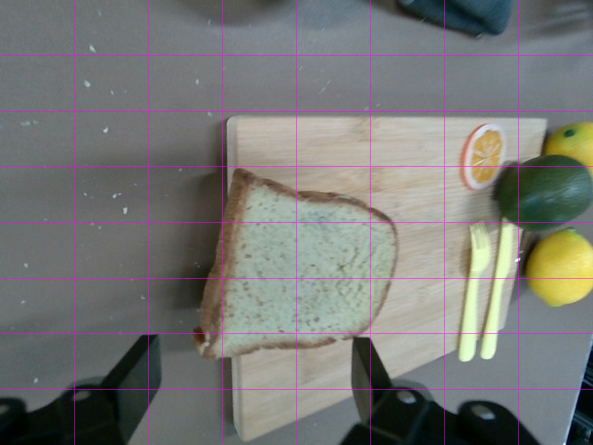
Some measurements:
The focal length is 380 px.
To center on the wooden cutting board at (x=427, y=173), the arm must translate right.
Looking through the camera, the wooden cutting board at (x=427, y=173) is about 12 inches away.
